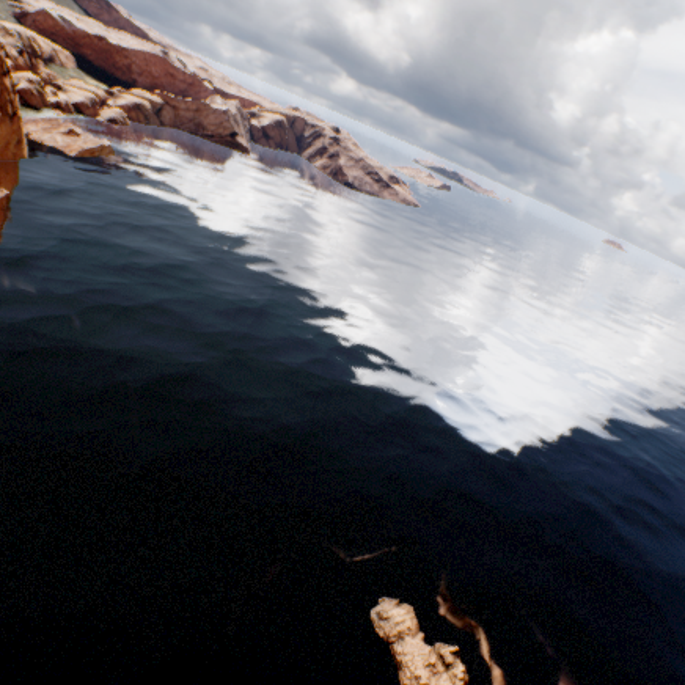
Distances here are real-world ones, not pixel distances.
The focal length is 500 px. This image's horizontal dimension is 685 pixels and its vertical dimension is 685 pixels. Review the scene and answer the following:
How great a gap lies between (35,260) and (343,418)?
94.4 feet

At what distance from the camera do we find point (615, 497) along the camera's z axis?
1659 inches

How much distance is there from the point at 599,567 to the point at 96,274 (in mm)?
45989

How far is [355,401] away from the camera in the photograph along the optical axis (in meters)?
41.2

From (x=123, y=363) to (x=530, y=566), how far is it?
30133mm

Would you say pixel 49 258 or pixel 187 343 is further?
pixel 49 258

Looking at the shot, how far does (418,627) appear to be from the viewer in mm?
23799

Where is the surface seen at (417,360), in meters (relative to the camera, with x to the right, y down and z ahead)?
(8.02, 2.05, 52.89)

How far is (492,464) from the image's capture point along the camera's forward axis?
3994 cm

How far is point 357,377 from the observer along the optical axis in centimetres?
4490

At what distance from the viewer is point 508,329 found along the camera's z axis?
246ft

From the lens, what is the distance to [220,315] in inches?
1827

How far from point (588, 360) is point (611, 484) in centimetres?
3590

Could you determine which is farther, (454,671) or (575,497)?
(575,497)

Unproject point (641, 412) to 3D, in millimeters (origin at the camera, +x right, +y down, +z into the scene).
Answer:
(39571, 9320, 63843)

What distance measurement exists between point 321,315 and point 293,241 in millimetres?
23609

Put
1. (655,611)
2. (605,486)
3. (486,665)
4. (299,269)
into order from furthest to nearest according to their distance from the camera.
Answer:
(299,269), (605,486), (655,611), (486,665)

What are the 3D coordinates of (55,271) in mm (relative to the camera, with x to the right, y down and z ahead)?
(-23398, -5695, 43053)

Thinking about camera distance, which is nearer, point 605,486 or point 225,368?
point 225,368

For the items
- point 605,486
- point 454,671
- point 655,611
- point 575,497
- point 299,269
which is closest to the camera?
point 454,671

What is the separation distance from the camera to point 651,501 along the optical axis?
4362 centimetres

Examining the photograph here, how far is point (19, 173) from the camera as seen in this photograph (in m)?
59.4

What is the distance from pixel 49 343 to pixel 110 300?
27.4ft
